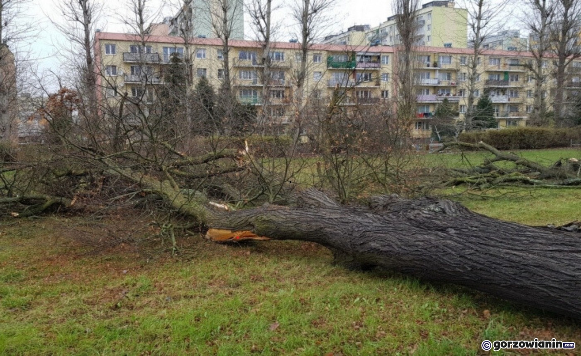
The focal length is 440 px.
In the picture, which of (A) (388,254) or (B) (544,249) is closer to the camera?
(B) (544,249)

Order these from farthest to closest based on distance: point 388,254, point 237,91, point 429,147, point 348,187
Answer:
point 237,91 → point 429,147 → point 348,187 → point 388,254

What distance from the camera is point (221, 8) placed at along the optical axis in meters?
29.2

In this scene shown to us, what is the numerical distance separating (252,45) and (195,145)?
117ft

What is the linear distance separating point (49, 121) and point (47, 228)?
1939 millimetres

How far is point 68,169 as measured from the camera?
835 cm

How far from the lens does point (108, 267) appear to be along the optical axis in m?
5.38

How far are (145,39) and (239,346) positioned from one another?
32322 mm

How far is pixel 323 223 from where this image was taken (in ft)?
16.9

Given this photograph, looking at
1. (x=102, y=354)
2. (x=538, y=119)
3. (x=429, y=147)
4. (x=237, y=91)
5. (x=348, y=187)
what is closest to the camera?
(x=102, y=354)

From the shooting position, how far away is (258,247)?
6352mm

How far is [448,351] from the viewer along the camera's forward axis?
126 inches

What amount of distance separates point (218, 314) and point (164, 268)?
1.75m

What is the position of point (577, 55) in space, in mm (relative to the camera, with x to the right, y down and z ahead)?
(21266, -9074, 32594)

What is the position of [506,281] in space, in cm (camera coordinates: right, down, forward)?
(175, 85, 358)

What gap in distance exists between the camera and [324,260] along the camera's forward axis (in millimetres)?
5598

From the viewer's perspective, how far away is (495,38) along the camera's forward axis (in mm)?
75438

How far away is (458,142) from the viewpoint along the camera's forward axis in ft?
37.4

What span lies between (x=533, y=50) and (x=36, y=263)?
37156 millimetres

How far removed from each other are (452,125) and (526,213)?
80.6 feet

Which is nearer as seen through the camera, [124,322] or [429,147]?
[124,322]

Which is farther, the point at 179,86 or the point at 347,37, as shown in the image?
the point at 347,37

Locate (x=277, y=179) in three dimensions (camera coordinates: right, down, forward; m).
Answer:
(-0.23, 0.03, 8.14)
